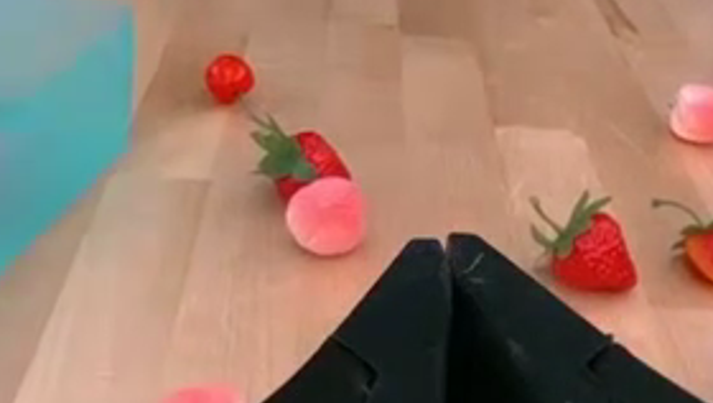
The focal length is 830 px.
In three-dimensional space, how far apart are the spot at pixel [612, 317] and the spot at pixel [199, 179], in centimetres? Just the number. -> 19.4
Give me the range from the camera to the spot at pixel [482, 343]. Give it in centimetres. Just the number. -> 8.0
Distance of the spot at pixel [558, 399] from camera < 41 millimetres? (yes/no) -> no
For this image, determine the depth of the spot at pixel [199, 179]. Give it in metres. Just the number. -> 0.392
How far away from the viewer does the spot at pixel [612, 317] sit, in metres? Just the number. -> 0.335
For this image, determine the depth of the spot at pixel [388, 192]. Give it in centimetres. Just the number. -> 39.2
